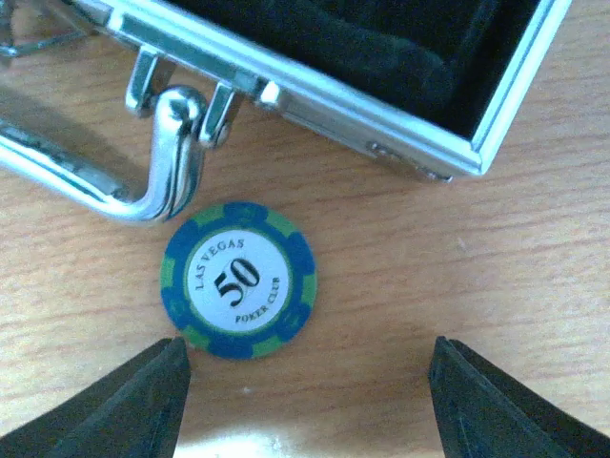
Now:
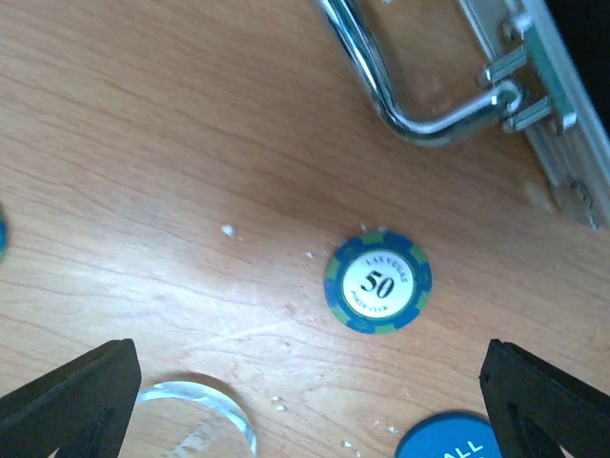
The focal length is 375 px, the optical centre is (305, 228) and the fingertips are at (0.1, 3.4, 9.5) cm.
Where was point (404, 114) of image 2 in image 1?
[132, 197]
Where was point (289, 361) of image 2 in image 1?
out of view
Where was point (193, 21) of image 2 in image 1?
out of view
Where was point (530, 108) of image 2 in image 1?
[212, 106]
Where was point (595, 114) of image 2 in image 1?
[295, 67]
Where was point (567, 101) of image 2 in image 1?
[245, 71]
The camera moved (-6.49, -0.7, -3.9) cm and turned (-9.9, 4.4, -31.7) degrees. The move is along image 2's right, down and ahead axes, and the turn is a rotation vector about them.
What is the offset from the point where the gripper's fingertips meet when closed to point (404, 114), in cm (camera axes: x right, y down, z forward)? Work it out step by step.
Same point in image 1: (132, 197)
Lens distortion: small
Without the rotation = (132, 197) rotated by (9.9, -4.4, 31.7) degrees = (152, 27)
Disparity in x = 152 − 404 = -252 px
Pixels from centre = 152 − 305 = -153 px
Depth = (focal length × move right − pixels from centre × move ahead) ÷ disparity = (375 × (-6.49) − (-153) × (-3.9)) ÷ (-252) = (-2433.75 − 596.7) ÷ (-252) = -3030.45 ÷ (-252) = 12.0 cm
Right of the camera = (x − centre x) × depth ÷ focal length = (404 − 305) × 12.0 ÷ 375 = 3.2 cm
Down from the camera = (y − centre y) × depth ÷ focal length = (114 − 228) × 12.0 ÷ 375 = -3.6 cm
Offset = (right, down, depth) − fingertips = (3.2, -3.6, 12.0) − (0.1, 3.4, 9.5) = (3.1, -7.0, 2.5) cm
Between the fingers? no
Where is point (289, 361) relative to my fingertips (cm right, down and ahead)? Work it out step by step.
Same point in image 1: out of view, so can't triangulate
Depth by eye ≈ 14.6 cm
Right of the camera = (x − centre x) × depth ÷ focal length = (289 − 305) × 14.6 ÷ 375 = -0.6 cm
Down from the camera = (y − centre y) × depth ÷ focal length = (361 − 228) × 14.6 ÷ 375 = 5.2 cm
Offset = (right, down, depth) − fingertips = (-0.6, 5.2, 14.6) − (0.1, 3.4, 9.5) = (-0.7, 1.8, 5.1) cm
Between the fingers? no
